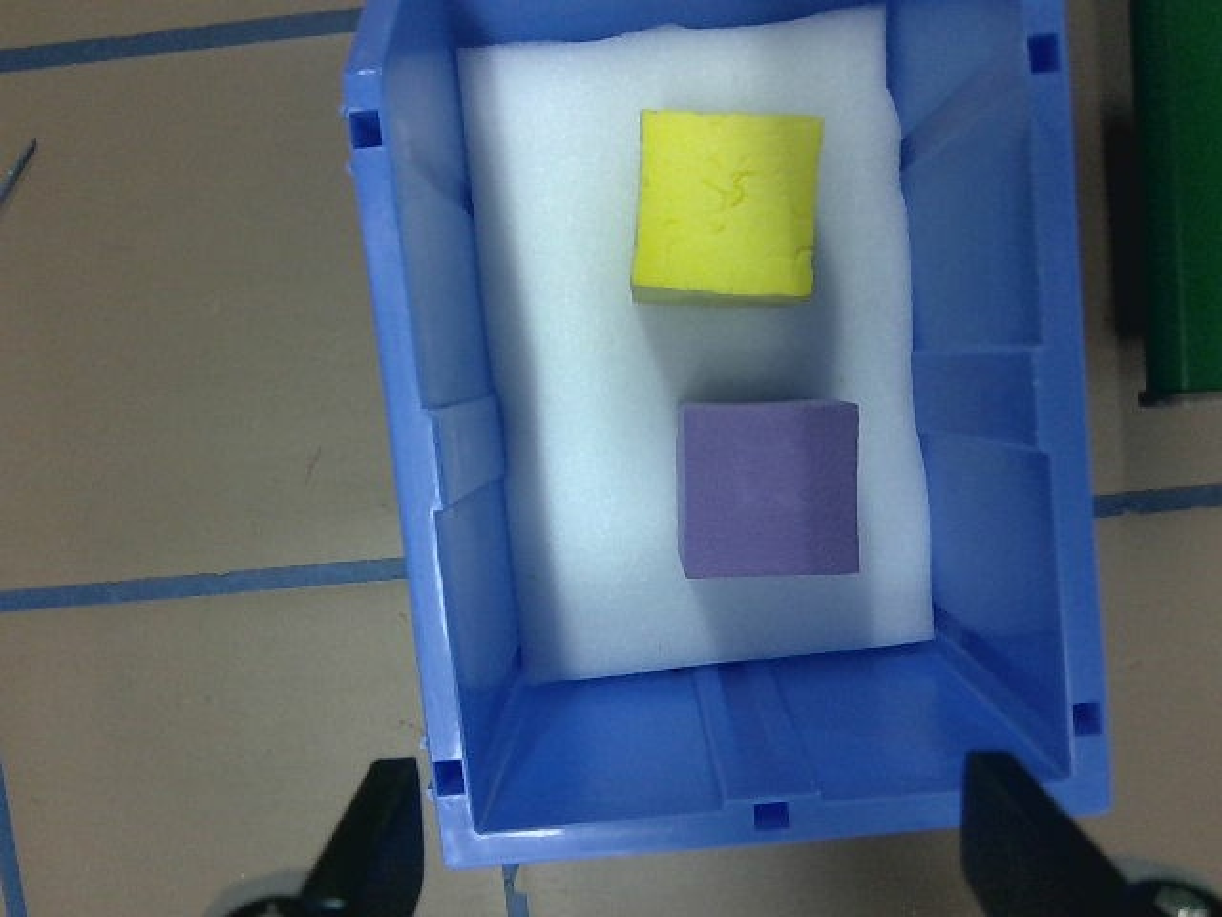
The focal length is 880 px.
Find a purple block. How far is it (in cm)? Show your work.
Pixel: (766, 469)
Edges: (678, 490), (856, 490)
Span in pixels = 856 − 678 = 178 px
True span ≈ 6.0 cm
Depth = focal length × true span ÷ span in pixels = 880 × 6.0 ÷ 178 = 29.7 cm
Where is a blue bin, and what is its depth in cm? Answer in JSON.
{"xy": [842, 744], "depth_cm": 30.3}
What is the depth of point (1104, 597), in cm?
39.6
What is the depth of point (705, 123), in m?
0.29
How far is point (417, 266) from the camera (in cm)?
27.5
